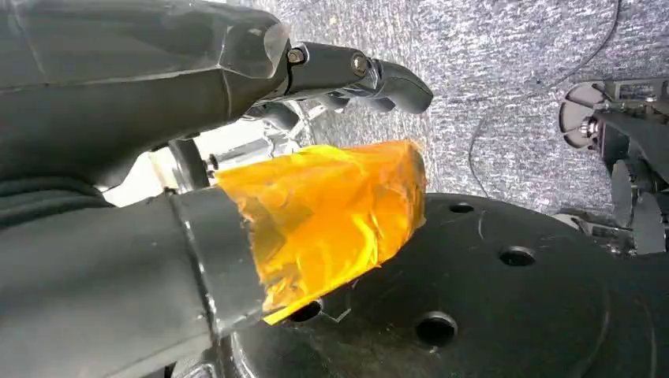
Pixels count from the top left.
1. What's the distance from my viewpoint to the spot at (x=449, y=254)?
It's about 9.7 centimeters away.
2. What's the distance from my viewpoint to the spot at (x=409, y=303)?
It's about 8.3 centimeters away.
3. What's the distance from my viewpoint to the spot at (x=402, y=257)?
It's about 10.0 centimeters away.
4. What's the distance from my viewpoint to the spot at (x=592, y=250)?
It's about 9.5 centimeters away.
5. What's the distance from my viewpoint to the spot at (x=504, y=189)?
It's about 61.3 centimeters away.
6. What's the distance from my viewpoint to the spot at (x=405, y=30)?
It's about 63.7 centimeters away.
